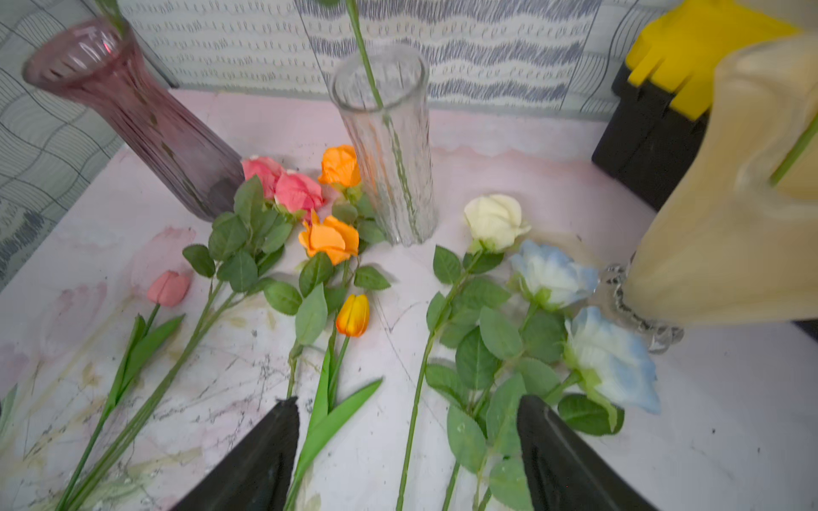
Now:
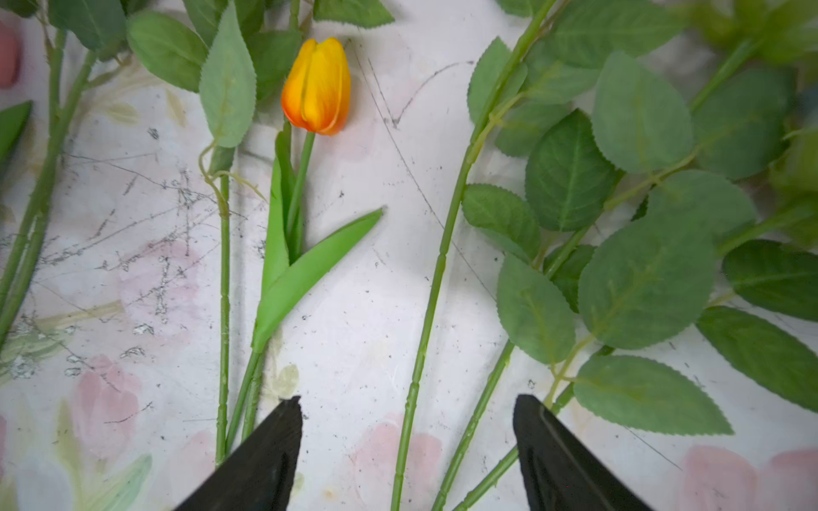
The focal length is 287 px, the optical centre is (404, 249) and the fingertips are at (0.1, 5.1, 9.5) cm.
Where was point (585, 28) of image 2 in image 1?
[474, 292]
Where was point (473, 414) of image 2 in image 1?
out of view
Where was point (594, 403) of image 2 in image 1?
[502, 497]
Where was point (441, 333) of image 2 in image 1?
[417, 462]
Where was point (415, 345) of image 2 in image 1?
[400, 469]
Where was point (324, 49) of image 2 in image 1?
[359, 300]
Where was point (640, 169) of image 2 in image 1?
[504, 357]
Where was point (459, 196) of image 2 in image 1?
[423, 370]
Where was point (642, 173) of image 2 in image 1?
[505, 359]
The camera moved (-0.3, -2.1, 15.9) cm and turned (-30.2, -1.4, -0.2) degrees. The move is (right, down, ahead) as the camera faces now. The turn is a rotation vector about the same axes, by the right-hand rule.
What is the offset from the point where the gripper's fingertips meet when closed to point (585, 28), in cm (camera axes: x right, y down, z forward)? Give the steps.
Same point in image 1: (474, 292)
Lens distortion: small, but non-square pixels can throw off triangulation
Depth ~ 14.1 cm
Right of the camera ~ 8.9 cm
Down from the camera ~ -10.2 cm
From the fingertips = (right, down, depth) - fingertips = (8.9, -10.2, 14.1) - (0.1, 5.1, 9.5) = (8.8, -15.3, 4.6) cm
Is that point where the fingertips would close? no
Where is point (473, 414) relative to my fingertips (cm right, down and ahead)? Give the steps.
Same point in image 1: out of view, so can't triangulate
Depth ~ 16.1 cm
Right of the camera ~ 3.9 cm
Down from the camera ~ 8.6 cm
From the fingertips = (right, down, depth) - fingertips = (3.9, 8.6, 16.1) - (0.1, 5.1, 9.5) = (3.8, 3.5, 6.6) cm
Is that point where the fingertips would close? no
